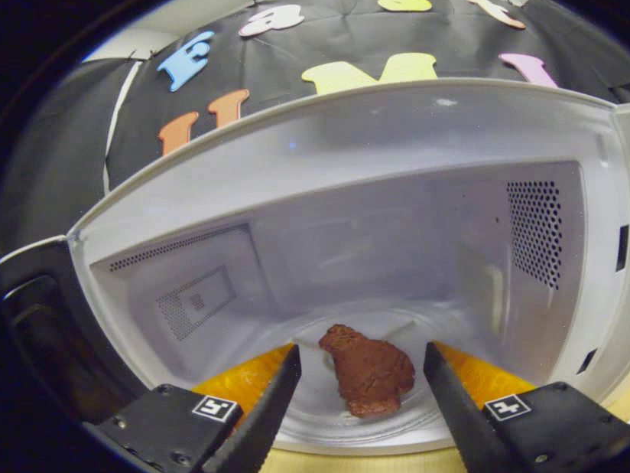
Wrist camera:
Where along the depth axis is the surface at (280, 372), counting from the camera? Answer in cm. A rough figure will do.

11 cm

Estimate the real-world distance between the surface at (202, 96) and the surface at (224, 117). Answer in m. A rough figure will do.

0.15 m

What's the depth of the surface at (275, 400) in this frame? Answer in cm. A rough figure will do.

9 cm

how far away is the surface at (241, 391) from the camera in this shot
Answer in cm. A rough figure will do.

9 cm

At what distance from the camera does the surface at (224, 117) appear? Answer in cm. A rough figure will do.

53 cm

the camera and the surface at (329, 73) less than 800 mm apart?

Yep

